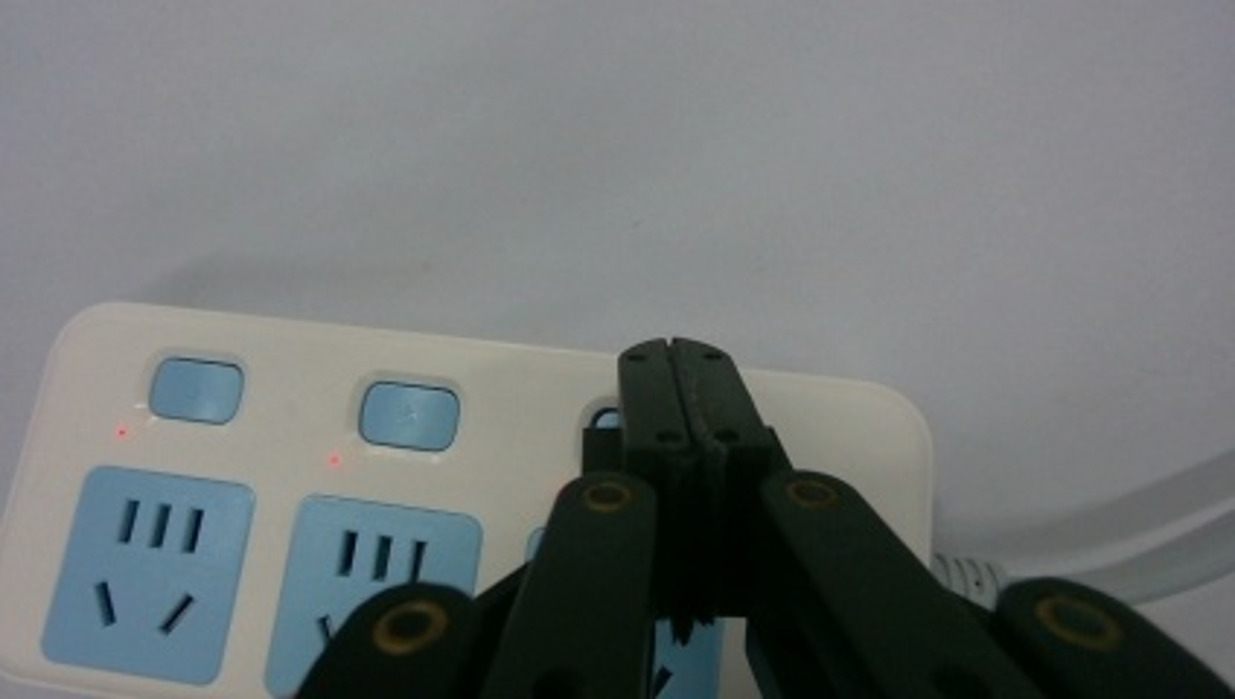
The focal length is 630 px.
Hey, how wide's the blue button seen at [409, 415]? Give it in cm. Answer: 1.1 cm
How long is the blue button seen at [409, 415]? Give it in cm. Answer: 1.7 cm
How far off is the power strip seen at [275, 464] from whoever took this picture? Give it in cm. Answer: 11.4 cm
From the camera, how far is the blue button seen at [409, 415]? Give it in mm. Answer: 114 mm
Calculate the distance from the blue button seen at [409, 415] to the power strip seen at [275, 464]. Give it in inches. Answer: 1.0 in
